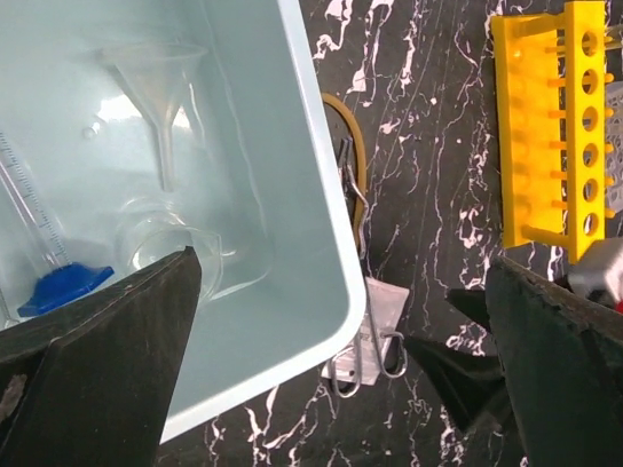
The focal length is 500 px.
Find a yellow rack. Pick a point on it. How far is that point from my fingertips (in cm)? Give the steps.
Where the fingertips would meet: at (338, 256), depth ~ 14.9 cm
Yellow rack: at (552, 164), depth ~ 52.1 cm
Forward = object depth - fingertip depth = 52.1 - 14.9 = 37.2 cm
Right of the fingertips ~ 22.0 cm
Down from the fingertips ~ -5.2 cm
Straight-line distance = sqrt(forward**2 + right**2 + down**2) = sqrt(37.2**2 + 22.0**2 + (-5.2)**2) = 43.5 cm
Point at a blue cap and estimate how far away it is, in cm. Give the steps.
Pixel: (77, 278)
Edges: (18, 308), (96, 269)
Apparent span = sqrt((96 - 18)**2 + (308 - 269)**2) = 87 px
True span ~ 5.3 cm
Distance from the camera = focal length * true span / apparent span = 500 * 5.3 / 87 = 30.5 cm
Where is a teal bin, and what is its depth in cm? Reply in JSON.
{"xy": [100, 17], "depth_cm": 32.0}
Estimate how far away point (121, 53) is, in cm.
32.8
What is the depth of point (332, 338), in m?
0.269
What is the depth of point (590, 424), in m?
0.083
